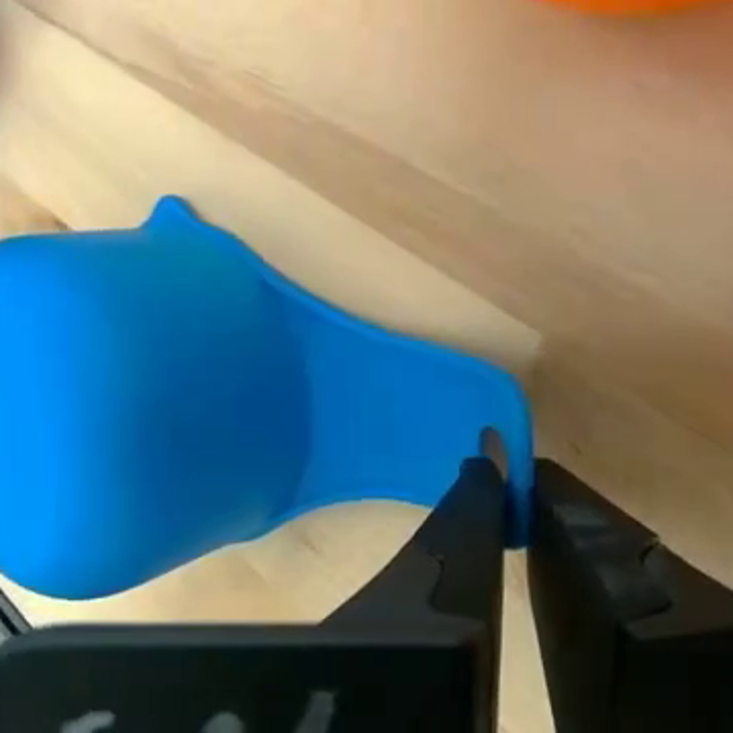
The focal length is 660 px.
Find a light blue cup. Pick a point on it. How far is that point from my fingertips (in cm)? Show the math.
Where the fingertips would meet: at (517, 484), depth ≈ 10.9 cm
Light blue cup: at (162, 405), depth ≈ 11.6 cm
Ahead = object depth − fingertip depth = 11.6 − 10.9 = 0.7 cm
Right of the fingertips ≈ -6.2 cm
Down from the fingertips ≈ -1.3 cm
Distance = √(ahead² + right² + down²) = √(0.7² + (-6.2)² + (-1.3)²) = 6.4 cm
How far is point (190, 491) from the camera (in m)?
0.122
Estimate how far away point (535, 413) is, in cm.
11.4
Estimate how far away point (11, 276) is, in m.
0.114
